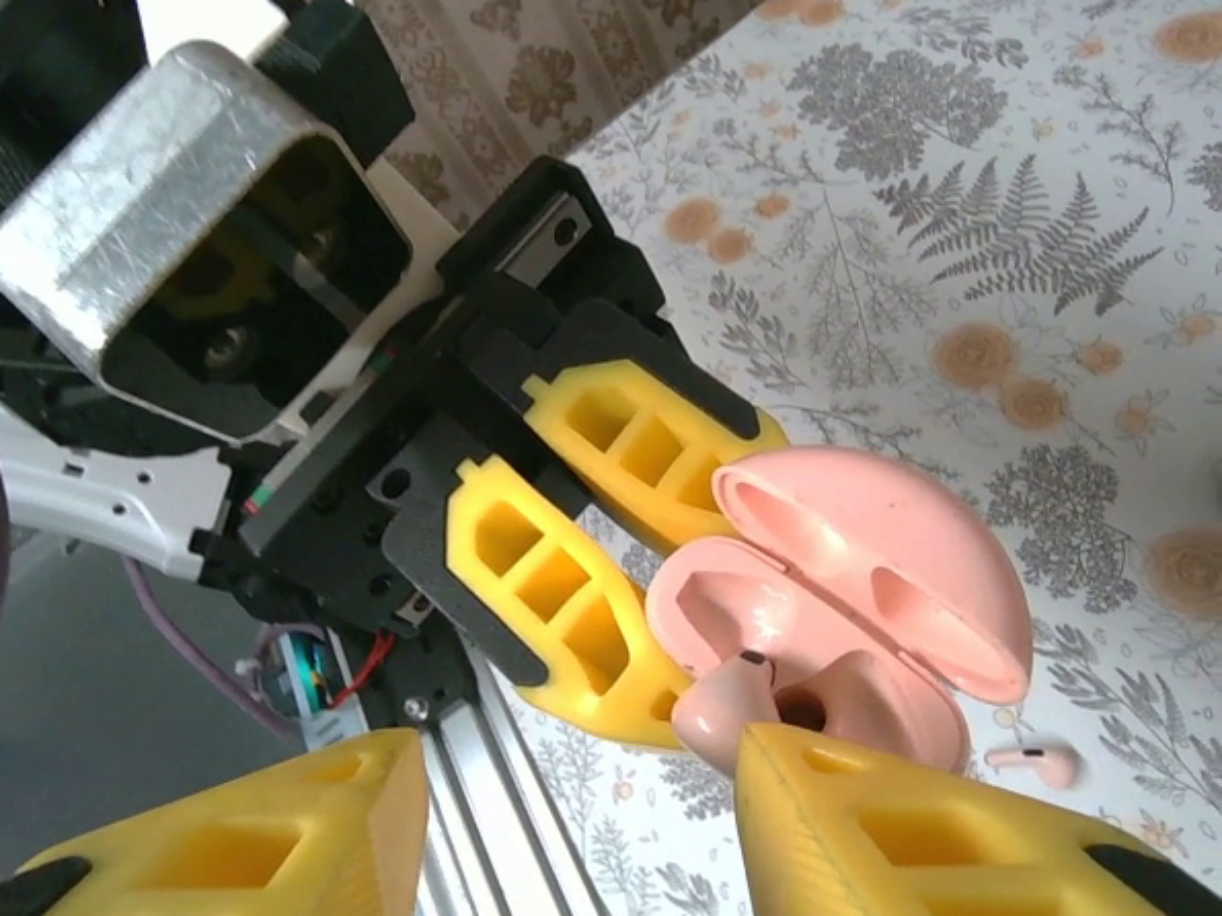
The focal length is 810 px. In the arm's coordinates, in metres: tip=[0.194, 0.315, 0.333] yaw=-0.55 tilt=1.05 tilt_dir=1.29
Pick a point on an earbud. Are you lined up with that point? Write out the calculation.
Earbud: at (730, 705)
Where the gripper would land, going straight down: (882, 891)
Offset right in the picture ≈ 0.016 m, ignoring height (the point only appears left of the landing spot because of the viewpoint)
Offset up in the picture ≈ 0.007 m
Picture right, in the arm's axes = (cos(yaw), sin(yaw)) = (cos(-0.55), sin(-0.55)) = (0.853, -0.523)
Picture up, in the arm's axes = (-sin(yaw), cos(yaw)) = (0.523, 0.853)
Move = offset right * picture right + offset up * picture up = 0.016 * (0.853, -0.523) + 0.007 * (0.523, 0.853) = (0.017, -0.002) m
Goal = tip + move = (0.194, 0.315) + (0.017, -0.002) = (0.211, 0.313) m
Distance to move = sqrt(0.017^2 + (-0.002)^2) = 0.017 m
Lined up (within 0.02 m)? 0.017 < 0.02, so yes
